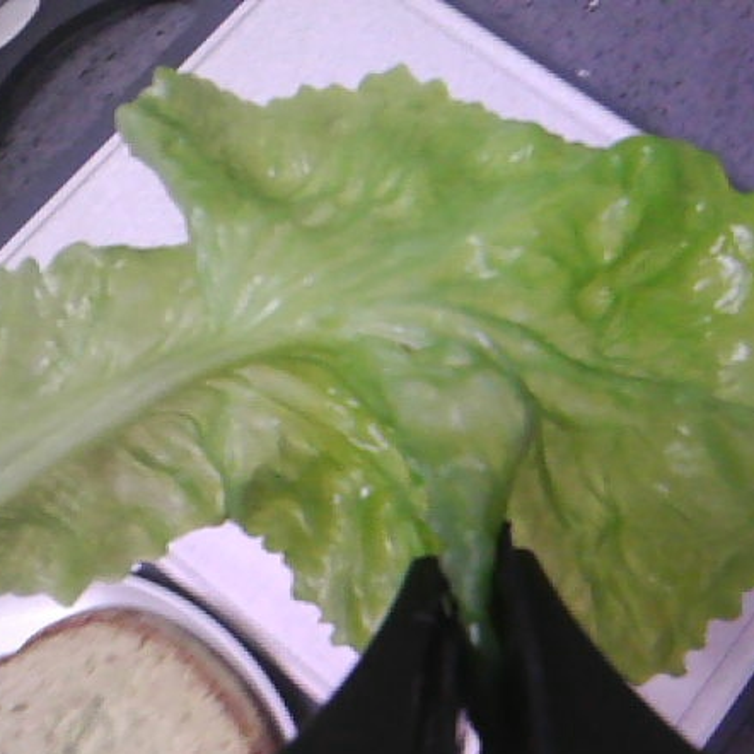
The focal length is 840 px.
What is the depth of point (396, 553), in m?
0.13
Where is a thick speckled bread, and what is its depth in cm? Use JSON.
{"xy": [115, 717], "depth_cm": 25.6}
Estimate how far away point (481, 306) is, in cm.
13.0
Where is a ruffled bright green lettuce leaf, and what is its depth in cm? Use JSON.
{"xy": [437, 323], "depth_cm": 12.5}
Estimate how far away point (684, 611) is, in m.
0.13
